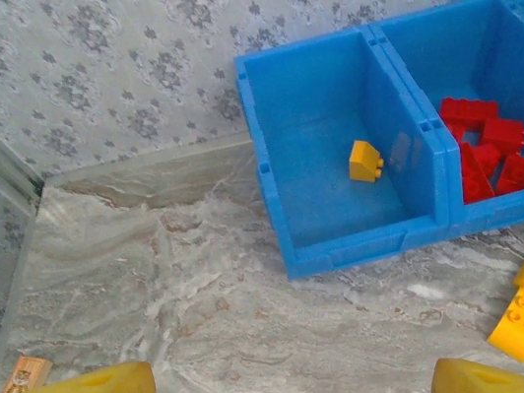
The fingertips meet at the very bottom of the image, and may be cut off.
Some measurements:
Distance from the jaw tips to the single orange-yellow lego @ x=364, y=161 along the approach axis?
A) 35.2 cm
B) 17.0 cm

A

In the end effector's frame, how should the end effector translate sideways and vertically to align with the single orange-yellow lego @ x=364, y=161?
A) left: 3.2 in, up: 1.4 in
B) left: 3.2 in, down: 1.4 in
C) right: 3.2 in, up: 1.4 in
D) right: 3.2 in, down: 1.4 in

D

